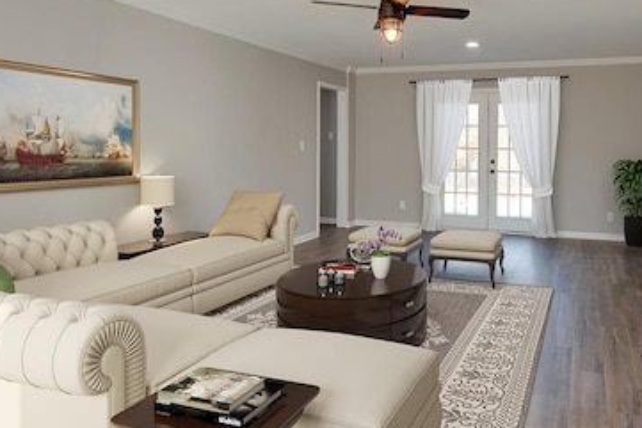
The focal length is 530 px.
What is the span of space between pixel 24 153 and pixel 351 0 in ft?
8.55

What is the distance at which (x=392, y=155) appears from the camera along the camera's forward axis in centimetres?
792

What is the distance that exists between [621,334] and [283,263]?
9.13 ft

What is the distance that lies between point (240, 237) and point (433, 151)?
3.74 m

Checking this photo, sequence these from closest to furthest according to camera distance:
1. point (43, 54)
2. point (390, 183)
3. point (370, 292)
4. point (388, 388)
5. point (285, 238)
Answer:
point (388, 388)
point (370, 292)
point (43, 54)
point (285, 238)
point (390, 183)

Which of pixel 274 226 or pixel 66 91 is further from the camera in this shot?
pixel 274 226

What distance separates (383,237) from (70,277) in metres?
2.09

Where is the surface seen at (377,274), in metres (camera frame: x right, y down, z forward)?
(0.38, 0.38, 3.44)

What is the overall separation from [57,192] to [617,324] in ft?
13.6

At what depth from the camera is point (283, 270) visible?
484 centimetres

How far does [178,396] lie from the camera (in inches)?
62.9

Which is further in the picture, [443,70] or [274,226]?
[443,70]

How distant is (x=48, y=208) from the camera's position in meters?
4.13

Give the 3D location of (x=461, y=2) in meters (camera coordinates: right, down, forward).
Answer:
(1.16, -1.75, 4.06)

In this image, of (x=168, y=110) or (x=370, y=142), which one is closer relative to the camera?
(x=168, y=110)

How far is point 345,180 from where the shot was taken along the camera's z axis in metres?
8.14

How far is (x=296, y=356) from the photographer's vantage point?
6.80 ft

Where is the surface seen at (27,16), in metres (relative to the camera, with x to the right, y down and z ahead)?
(-1.97, -1.37, 3.81)

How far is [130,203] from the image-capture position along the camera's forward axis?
15.4 ft

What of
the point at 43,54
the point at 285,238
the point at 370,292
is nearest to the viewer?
the point at 370,292

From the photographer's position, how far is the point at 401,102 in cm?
772

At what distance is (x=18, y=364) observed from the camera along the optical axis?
1875 mm

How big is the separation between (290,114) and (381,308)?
158 inches
